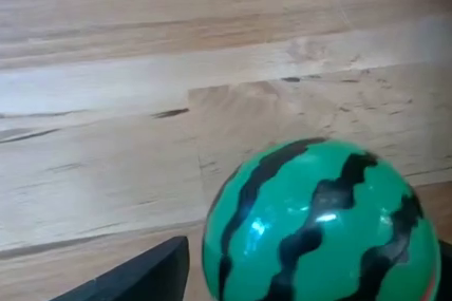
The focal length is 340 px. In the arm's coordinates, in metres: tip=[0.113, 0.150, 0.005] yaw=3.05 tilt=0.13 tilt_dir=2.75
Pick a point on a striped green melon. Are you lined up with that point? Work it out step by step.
Striped green melon: at (321, 251)
Spot straight below the gripper: (307, 249)
Offset right in the image: about -0.006 m (measured in the arm's xy plane; from this camera angle, the point appears right of the landing spot)
Offset up in the image: about 0.022 m
Image right, in the arm's axes = (cos(yaw), sin(yaw)) = (cos(3.05), sin(3.05)) = (-0.996, 0.091)
Image up, in the arm's axes = (-sin(yaw), cos(yaw)) = (-0.091, -0.996)
Move = offset right * image right + offset up * image up = -0.006 * (-0.996, 0.091) + 0.022 * (-0.091, -0.996) = (0.004, -0.022) m
New position = tip + move = (0.113, 0.150) + (0.004, -0.022) = (0.117, 0.128) m
Length of the move = sqrt(0.004^2 + (-0.022)^2) = 0.022 m
Lined up (within 0.02 m)? 0.022 >= 0.02, so no
